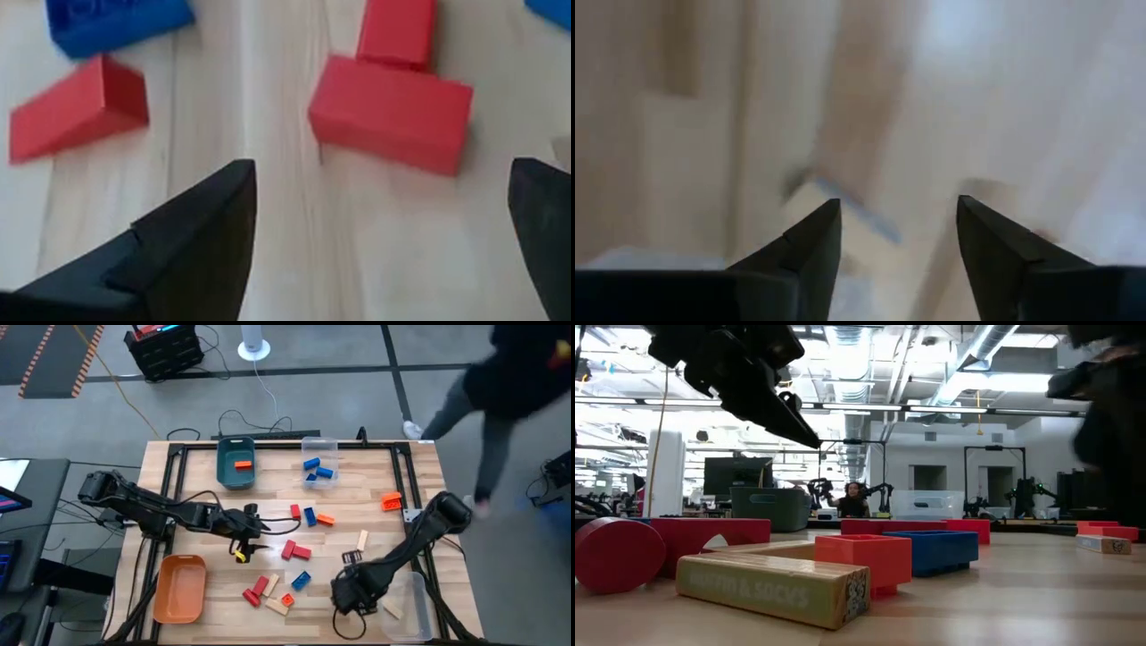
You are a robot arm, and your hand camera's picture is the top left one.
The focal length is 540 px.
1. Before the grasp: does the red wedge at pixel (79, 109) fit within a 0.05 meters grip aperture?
Yep.
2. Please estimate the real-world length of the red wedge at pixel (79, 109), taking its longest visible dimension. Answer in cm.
6.5 centimeters or so.
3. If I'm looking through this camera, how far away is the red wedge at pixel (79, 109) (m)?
It's about 0.233 meters away.
